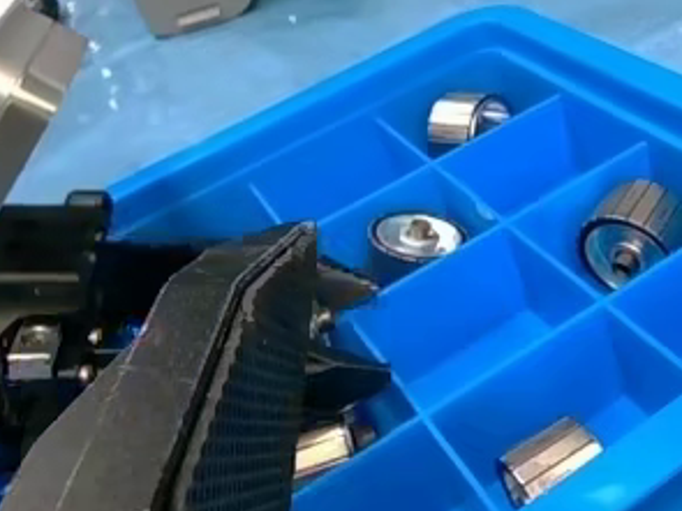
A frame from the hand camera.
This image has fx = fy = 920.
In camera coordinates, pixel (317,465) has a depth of ten inches.
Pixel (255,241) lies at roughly four inches from the camera.
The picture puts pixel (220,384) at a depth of three inches.
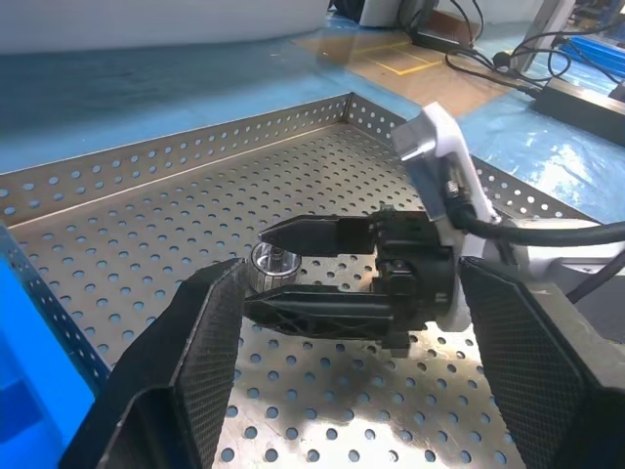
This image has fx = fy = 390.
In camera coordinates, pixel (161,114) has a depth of sixteen inches.
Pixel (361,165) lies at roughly sixteen inches from the camera.
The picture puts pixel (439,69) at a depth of thirty inches.
